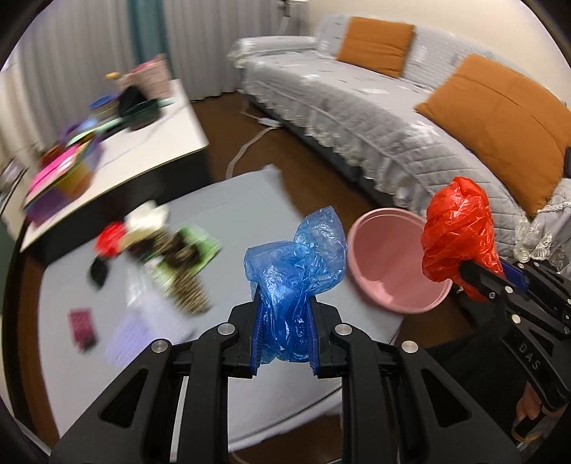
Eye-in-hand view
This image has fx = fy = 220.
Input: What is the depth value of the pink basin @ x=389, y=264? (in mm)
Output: 573
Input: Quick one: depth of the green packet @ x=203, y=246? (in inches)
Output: 14.0
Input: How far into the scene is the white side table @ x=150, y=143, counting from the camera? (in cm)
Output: 43.5
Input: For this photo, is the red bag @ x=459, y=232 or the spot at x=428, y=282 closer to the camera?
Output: red bag @ x=459, y=232
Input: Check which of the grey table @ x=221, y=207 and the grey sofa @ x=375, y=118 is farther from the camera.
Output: grey sofa
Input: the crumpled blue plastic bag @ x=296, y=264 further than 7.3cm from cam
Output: yes
